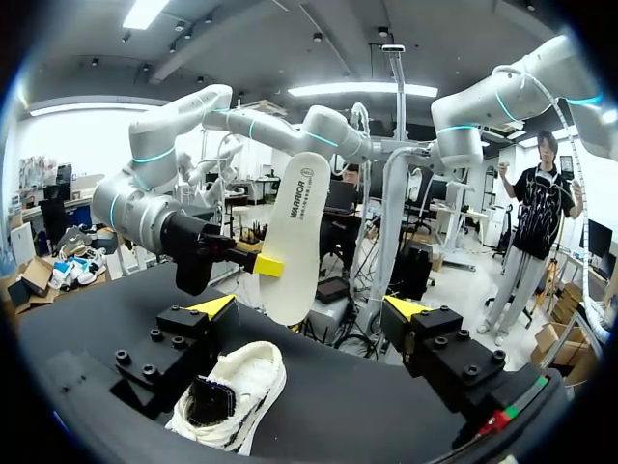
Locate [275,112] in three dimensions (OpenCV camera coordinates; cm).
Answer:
(-90.8, -292.5, 460.2)

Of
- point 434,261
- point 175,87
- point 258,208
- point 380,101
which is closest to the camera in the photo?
point 434,261

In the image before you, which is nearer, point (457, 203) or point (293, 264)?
point (293, 264)

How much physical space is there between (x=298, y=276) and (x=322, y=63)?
4.391m

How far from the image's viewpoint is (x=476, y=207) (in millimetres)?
3898

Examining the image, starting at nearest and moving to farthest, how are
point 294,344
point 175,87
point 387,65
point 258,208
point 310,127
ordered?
point 294,344 < point 310,127 < point 387,65 < point 175,87 < point 258,208

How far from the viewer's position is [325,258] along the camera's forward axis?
2.645 metres

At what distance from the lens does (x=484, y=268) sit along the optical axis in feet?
7.986

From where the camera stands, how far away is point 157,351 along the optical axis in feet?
0.155

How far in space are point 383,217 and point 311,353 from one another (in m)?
0.724

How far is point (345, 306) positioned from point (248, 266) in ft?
3.440

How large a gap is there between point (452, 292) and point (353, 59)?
406.5 cm

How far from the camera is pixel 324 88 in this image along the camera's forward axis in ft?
9.523

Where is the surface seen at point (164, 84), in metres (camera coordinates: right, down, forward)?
(-3.124, -3.033, 2.678)

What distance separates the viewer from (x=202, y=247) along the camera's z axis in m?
0.239

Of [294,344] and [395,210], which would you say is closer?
[294,344]

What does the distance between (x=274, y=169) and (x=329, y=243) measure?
514.2cm

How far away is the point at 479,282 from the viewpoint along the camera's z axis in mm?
2005

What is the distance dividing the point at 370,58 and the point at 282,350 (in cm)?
418.8

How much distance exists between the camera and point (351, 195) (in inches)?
58.88

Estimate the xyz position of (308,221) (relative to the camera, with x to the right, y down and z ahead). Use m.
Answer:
(-0.004, -0.007, 0.276)

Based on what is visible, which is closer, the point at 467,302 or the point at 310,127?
the point at 310,127

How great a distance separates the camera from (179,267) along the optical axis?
0.244m
